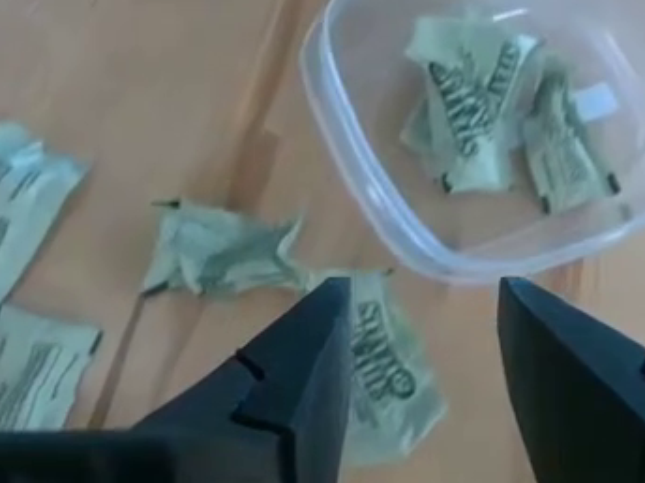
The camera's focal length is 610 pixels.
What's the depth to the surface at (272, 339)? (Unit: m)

The surface at (272, 339) sits about 0.080 m away.

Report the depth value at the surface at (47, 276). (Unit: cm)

Around 17.4 cm.

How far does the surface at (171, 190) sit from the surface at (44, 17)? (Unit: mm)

They're about 67 mm apart.

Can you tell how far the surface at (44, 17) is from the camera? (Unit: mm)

190 mm, roughly.

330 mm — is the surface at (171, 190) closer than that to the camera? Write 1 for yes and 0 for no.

1

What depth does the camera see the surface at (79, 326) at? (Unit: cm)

17.0 cm or so.

